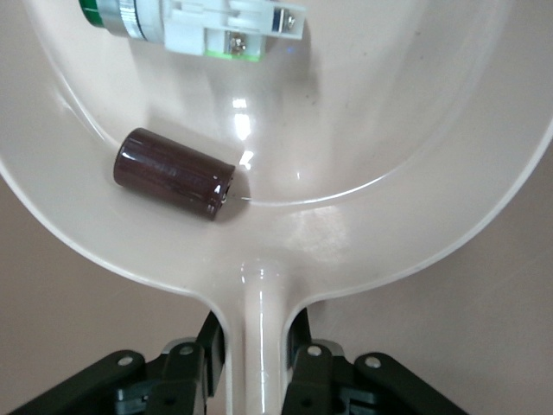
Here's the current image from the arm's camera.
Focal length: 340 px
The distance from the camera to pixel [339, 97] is sixteen centimetres.
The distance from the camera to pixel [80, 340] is twenty-nine centimetres.
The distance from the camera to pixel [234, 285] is fifteen centimetres.
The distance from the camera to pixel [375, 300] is twenty-four centimetres.
